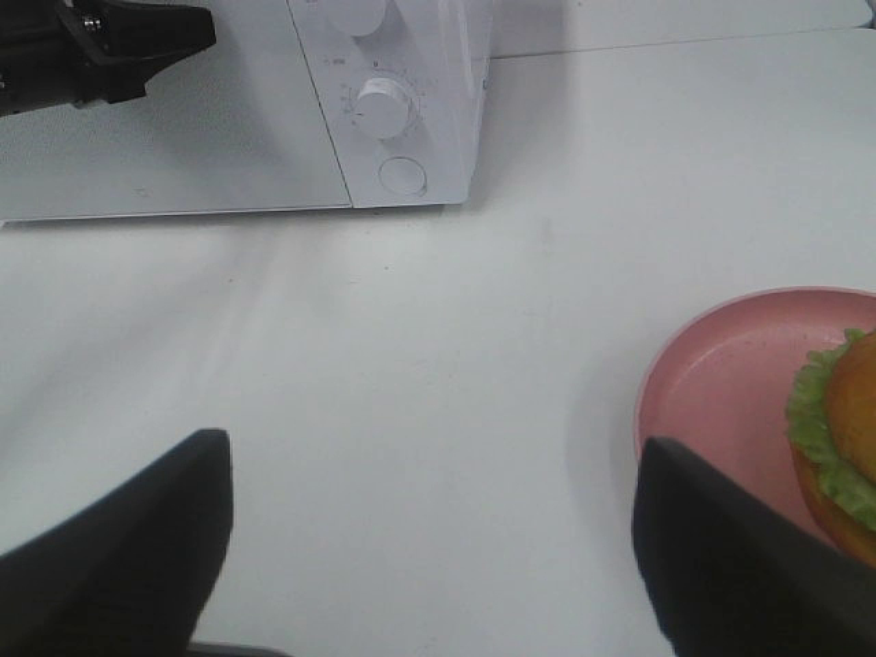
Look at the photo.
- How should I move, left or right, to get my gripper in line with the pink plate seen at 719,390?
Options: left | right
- right
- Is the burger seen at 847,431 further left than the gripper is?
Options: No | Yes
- No
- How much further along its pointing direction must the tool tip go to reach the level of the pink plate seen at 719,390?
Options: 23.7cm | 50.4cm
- 23.7cm
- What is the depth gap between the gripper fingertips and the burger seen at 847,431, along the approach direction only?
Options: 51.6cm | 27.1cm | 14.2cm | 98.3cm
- 14.2cm
